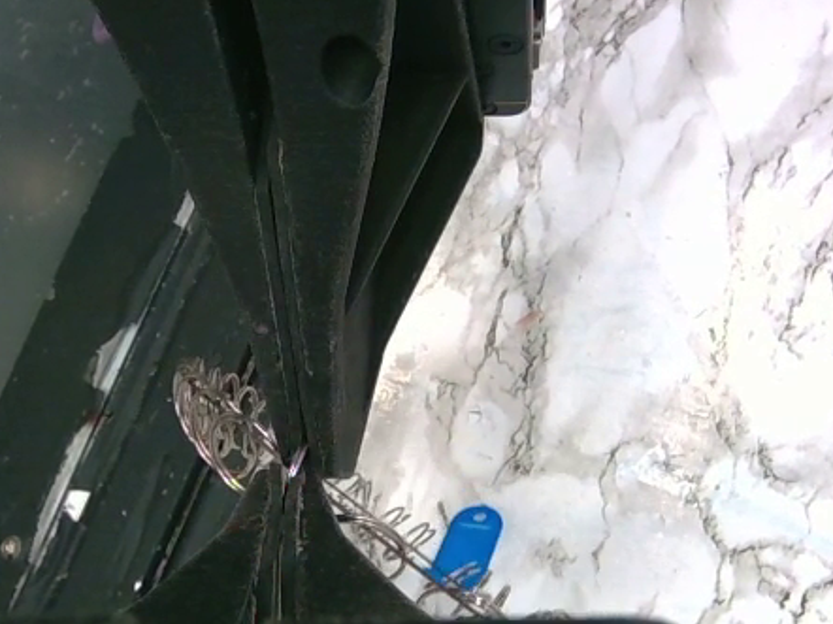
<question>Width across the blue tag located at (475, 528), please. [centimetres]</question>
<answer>2.2 cm</answer>
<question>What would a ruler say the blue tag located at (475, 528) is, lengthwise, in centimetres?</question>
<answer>3.4 cm</answer>
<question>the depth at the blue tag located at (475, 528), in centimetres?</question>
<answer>32.9 cm</answer>
